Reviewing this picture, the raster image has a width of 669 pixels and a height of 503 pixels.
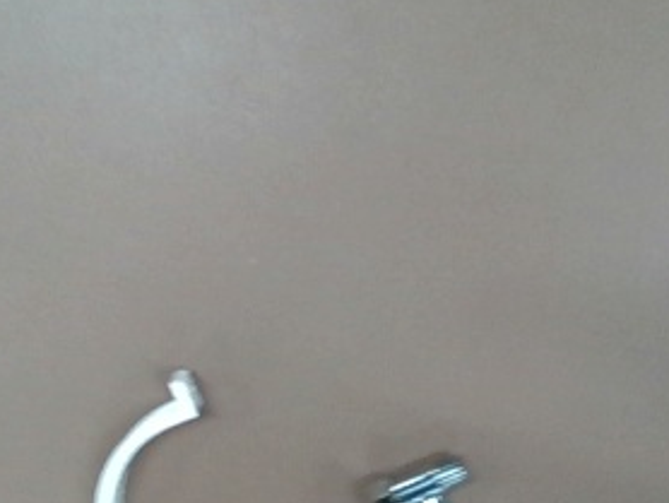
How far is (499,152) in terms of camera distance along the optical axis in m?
0.570

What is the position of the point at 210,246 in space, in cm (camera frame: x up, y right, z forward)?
(0.2, -7.8, 58.8)

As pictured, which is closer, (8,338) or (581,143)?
(581,143)

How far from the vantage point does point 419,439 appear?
1.936 feet

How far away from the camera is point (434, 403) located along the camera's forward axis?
1.926 feet

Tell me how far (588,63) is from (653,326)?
16.3cm

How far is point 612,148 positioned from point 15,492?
17.47 inches

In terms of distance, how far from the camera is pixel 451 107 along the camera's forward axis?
1.867 feet

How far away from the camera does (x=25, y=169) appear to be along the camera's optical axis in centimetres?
59.2

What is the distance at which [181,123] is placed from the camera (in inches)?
22.91

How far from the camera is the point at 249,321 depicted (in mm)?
591

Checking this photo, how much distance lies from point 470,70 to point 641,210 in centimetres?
13.3

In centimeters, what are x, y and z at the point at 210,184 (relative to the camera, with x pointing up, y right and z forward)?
(4.1, -7.7, 58.4)

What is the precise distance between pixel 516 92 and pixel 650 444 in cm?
23.4

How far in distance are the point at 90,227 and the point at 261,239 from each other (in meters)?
0.109

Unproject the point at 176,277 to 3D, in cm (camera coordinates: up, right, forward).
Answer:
(-1.7, -10.0, 59.1)

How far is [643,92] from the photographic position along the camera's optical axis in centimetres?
56.0

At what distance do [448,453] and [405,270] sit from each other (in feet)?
0.396

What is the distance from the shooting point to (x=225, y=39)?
575mm
